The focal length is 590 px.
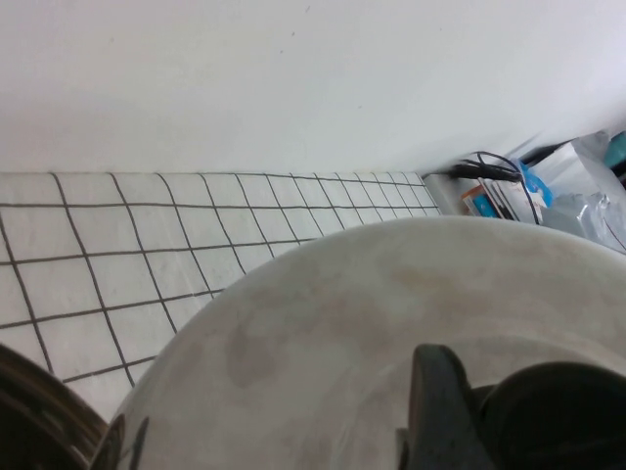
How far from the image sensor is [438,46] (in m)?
0.562

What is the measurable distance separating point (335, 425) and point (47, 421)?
10.5 cm

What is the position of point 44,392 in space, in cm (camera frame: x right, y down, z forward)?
(-9.4, 5.3, 21.1)

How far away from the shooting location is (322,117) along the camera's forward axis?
22.78 inches

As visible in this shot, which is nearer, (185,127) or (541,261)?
(541,261)

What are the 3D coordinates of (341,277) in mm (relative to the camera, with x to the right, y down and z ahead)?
(11, 12, 197)

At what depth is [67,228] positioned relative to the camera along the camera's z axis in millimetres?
443

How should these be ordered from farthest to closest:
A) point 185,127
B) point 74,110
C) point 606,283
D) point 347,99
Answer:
point 347,99, point 185,127, point 74,110, point 606,283

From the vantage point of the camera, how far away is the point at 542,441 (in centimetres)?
11.7

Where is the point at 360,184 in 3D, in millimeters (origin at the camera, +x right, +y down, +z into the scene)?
(70, -80, 808)

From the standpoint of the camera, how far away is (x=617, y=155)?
5.254 ft

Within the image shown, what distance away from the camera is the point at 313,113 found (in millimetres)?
560

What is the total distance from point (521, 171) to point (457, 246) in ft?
3.460

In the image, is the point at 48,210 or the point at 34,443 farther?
the point at 48,210

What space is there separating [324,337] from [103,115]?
0.943 ft

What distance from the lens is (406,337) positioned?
0.193 m

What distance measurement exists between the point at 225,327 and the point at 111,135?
0.963 ft

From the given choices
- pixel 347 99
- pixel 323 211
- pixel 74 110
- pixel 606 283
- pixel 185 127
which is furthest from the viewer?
pixel 323 211

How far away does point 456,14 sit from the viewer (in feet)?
1.713

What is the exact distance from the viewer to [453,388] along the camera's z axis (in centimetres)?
9.2

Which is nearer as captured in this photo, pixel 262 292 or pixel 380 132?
pixel 262 292

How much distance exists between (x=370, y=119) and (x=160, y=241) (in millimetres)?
278

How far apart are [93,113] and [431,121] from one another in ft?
1.537
